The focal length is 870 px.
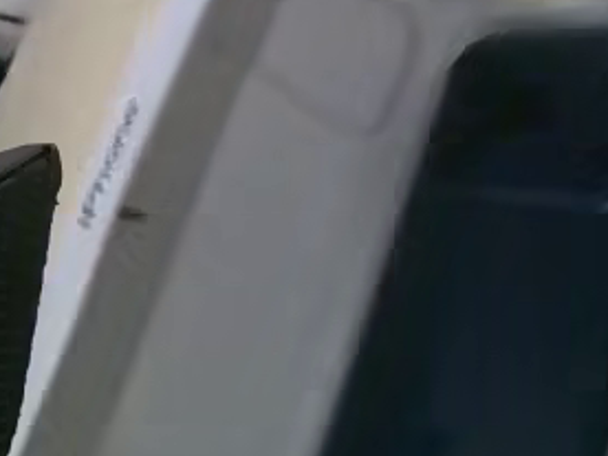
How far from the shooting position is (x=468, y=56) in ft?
0.731

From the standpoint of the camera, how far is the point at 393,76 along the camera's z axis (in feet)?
0.763

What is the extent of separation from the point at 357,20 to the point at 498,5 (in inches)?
1.47

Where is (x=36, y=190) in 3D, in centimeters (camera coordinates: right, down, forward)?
(-2.9, -0.4, 9.2)

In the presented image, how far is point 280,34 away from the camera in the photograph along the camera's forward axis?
20.7 centimetres

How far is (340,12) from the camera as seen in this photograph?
8.57 inches

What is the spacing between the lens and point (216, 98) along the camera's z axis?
200 mm

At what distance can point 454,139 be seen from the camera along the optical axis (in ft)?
0.708

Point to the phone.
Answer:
(520,283)

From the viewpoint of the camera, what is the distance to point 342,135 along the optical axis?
226 millimetres

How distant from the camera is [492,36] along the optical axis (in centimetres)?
21.8

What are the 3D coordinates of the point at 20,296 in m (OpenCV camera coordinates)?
(-0.028, 0.007, 0.087)
